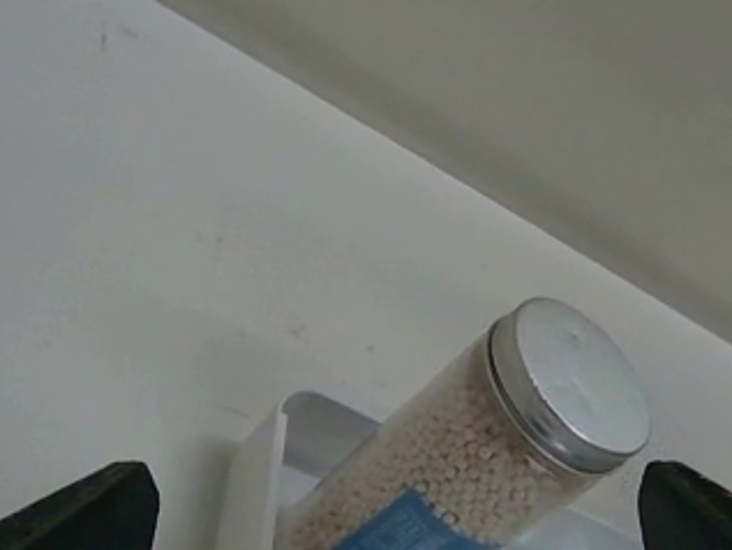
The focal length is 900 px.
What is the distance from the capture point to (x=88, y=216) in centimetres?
41.1

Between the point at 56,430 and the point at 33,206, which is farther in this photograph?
the point at 33,206

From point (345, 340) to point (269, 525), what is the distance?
164 millimetres

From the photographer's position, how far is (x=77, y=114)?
45.0 cm

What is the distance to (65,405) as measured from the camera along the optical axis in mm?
340

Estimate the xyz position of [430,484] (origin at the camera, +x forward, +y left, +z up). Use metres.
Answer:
(0.275, -0.020, -0.065)

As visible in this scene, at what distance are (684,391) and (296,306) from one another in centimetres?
33.6

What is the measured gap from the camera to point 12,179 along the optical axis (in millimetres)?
400

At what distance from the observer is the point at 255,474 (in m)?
0.331

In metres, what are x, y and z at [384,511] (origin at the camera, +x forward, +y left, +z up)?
(0.288, -0.006, -0.077)

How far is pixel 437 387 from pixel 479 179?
40.1 centimetres

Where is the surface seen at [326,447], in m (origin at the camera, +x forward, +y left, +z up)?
(0.374, 0.016, -0.072)

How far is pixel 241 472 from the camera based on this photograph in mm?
345

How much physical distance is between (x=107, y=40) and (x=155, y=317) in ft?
0.608

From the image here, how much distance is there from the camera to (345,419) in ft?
1.198

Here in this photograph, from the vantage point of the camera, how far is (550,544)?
0.421 meters

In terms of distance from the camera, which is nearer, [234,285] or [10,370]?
[10,370]

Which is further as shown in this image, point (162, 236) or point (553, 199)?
point (553, 199)

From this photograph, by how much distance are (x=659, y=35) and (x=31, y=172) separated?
0.401 metres

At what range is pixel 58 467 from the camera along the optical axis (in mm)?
320

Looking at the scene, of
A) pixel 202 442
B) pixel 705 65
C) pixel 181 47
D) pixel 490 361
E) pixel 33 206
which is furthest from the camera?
pixel 705 65

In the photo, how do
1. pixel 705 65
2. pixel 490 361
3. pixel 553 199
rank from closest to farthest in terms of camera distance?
pixel 490 361 → pixel 705 65 → pixel 553 199

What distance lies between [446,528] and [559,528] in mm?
156
